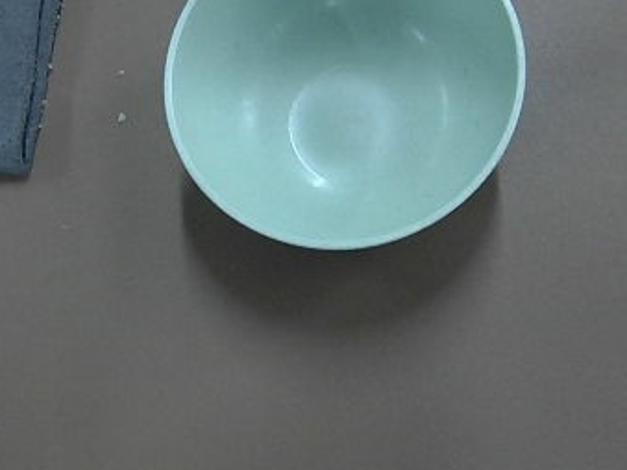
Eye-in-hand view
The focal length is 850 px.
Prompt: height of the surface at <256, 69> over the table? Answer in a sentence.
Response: Its height is 21 mm.

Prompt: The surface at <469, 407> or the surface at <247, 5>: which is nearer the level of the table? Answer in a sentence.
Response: It's the surface at <469, 407>.

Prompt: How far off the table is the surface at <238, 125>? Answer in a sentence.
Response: It's 24 mm up.

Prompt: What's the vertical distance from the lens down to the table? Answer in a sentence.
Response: The camera is at 356 mm.

